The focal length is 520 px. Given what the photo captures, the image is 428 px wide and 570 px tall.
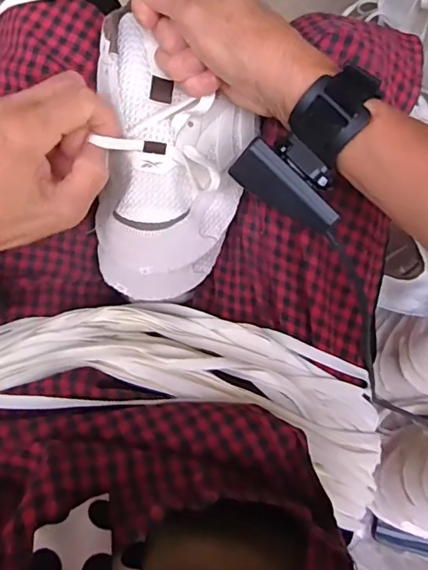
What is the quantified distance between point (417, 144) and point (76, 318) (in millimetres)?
248

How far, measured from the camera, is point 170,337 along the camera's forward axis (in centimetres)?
37.7

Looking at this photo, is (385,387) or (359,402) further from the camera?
(385,387)

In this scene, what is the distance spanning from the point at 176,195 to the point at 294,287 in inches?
4.15

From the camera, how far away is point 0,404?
332 millimetres

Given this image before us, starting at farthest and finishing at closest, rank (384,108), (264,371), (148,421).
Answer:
(264,371) → (148,421) → (384,108)

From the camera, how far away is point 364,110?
0.869 ft

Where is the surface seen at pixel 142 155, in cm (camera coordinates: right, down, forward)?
(-4.9, -8.9, 34.8)

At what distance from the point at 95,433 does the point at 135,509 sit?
5.5 cm

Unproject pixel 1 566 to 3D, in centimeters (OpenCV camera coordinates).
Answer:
(-9.1, 12.0, 22.4)

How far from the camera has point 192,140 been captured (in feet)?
1.145

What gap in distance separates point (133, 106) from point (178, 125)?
0.034 meters

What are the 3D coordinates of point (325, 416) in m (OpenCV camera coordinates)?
(0.076, 0.089, 0.361)

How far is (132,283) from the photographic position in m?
0.375

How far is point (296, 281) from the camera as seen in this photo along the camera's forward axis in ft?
1.212

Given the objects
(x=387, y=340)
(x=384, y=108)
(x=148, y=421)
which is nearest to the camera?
(x=384, y=108)

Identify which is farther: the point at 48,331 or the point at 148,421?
the point at 48,331

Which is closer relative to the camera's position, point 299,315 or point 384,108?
point 384,108

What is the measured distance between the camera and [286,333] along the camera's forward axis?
1.200 ft

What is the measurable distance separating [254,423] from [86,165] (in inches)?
7.34

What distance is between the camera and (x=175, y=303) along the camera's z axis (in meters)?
0.392

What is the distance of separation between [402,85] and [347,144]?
0.149 meters

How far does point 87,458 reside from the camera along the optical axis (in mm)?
277
